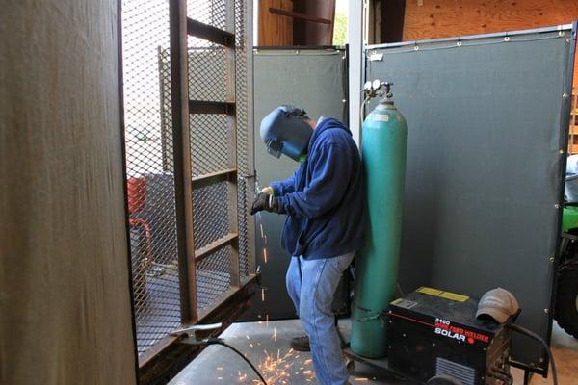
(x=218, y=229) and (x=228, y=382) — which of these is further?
(x=228, y=382)

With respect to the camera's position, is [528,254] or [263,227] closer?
[528,254]

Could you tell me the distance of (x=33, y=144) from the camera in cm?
69

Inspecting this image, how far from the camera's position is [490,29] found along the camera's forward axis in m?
5.13

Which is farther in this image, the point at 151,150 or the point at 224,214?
the point at 224,214

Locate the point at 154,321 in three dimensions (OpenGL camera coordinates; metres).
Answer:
(-0.54, -0.52, -1.90)

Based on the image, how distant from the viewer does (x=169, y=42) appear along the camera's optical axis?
5.83ft

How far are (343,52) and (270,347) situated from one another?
241 centimetres

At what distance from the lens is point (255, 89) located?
3762 mm

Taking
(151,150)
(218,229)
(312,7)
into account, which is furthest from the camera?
(312,7)

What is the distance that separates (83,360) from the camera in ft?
2.89

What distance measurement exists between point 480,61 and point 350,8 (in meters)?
1.45

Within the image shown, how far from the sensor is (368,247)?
10.3 ft

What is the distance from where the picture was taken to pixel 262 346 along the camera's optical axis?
3.75m

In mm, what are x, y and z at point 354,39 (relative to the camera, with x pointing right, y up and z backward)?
(562, 1321, -4066)

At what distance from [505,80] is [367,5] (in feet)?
5.81

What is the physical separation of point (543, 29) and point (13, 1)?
2.96 metres

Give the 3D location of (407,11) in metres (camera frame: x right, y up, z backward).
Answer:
(1.29, 1.97, -5.10)

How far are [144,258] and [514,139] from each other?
239 cm

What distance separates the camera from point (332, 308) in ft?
12.3

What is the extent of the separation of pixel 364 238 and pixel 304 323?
0.67 meters

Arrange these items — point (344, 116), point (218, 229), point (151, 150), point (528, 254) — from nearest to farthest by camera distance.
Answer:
point (151, 150) < point (218, 229) < point (528, 254) < point (344, 116)

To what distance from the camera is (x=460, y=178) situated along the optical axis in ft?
10.6
